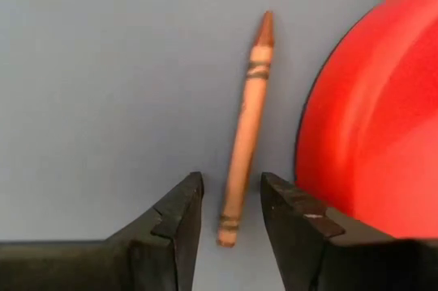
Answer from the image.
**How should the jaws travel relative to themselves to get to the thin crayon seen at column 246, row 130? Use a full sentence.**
In gripper coordinates, the offset from the fingertips to the thin crayon seen at column 246, row 130 is 0 in right, 1 in up and 0 in back.

